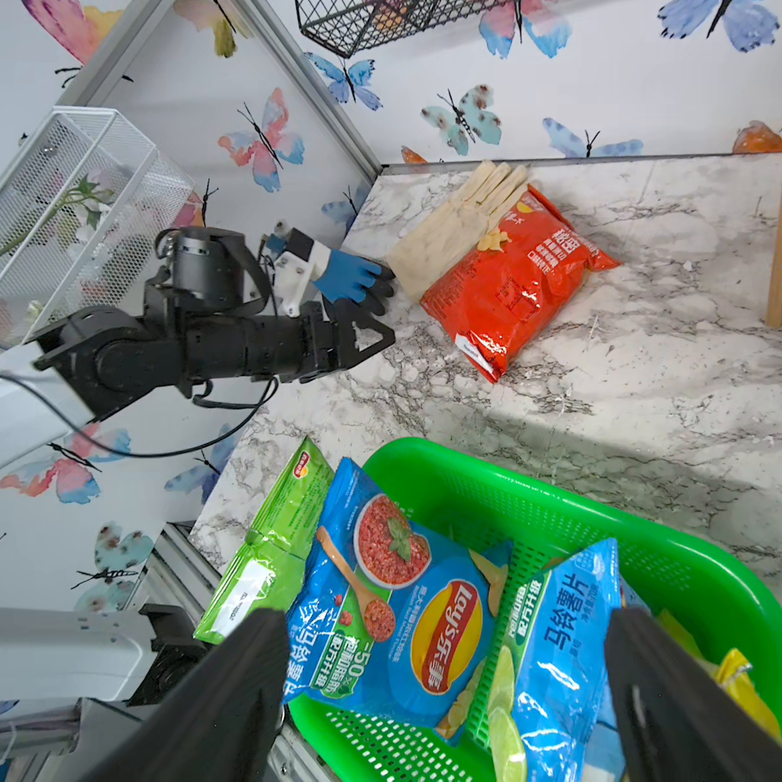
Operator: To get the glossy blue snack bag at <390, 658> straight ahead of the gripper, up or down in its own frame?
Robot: down
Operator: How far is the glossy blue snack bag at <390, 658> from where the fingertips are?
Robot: 26.4 centimetres
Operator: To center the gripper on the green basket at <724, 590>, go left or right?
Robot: right
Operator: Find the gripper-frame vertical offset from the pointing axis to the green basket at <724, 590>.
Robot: down by 15.5 centimetres
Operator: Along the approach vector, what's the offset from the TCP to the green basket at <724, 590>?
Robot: 14.4 centimetres
